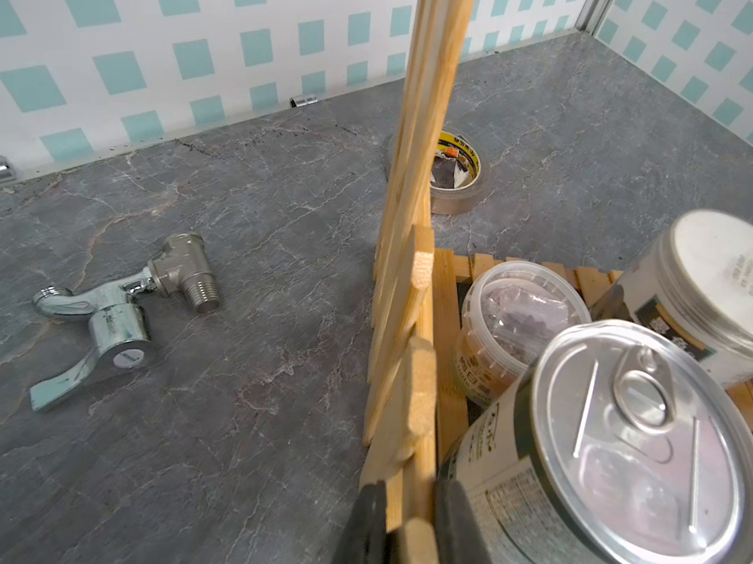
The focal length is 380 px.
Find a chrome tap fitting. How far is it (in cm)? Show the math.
Pixel: (178, 271)
Edge pixels: (100, 285), (136, 368)
Size in pixels = √((136 − 100)² + (368 − 285)²) = 90 px
Actual size ≈ 5.5 cm
Distance = focal length × actual size ÷ size in pixels = 380 × 5.5 ÷ 90 = 23.2 cm
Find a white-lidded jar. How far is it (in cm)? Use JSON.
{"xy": [718, 288], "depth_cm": 18.7}
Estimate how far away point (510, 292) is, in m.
0.21
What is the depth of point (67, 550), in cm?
18.6
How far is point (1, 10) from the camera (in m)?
0.26
